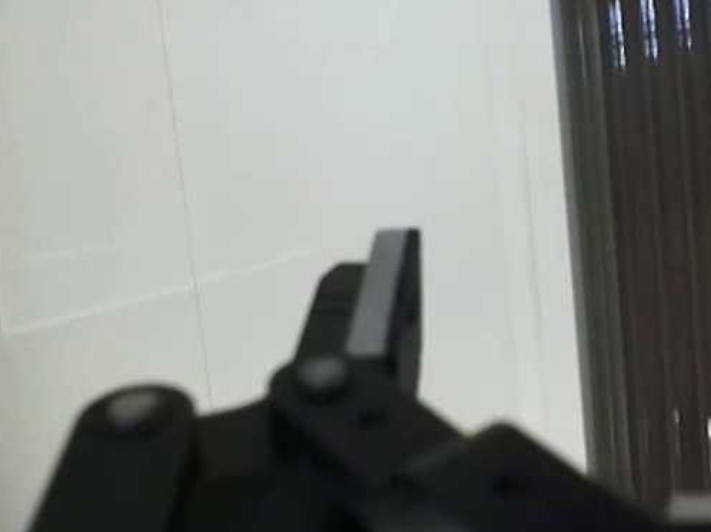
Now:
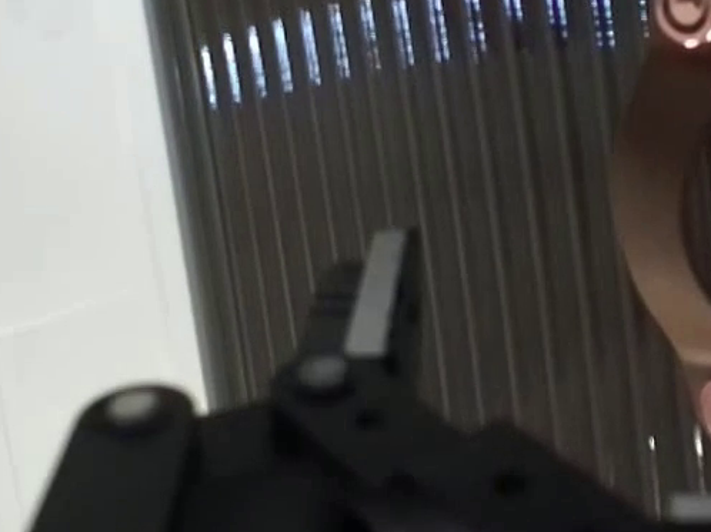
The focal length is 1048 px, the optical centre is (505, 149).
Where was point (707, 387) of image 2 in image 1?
out of view
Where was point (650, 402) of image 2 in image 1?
out of view
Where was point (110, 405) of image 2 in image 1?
on the gripper
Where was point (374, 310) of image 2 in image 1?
on the gripper
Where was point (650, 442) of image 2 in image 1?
out of view
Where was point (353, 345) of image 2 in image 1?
on the gripper
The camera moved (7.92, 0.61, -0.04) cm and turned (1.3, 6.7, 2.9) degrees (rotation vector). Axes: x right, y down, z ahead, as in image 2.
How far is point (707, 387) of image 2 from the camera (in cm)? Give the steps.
Match in image 1: out of view, so can't triangulate
Depth ≈ 19.6 cm
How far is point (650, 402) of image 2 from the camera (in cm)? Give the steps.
Match in image 1: out of view, so can't triangulate
Depth ≈ 21.5 cm
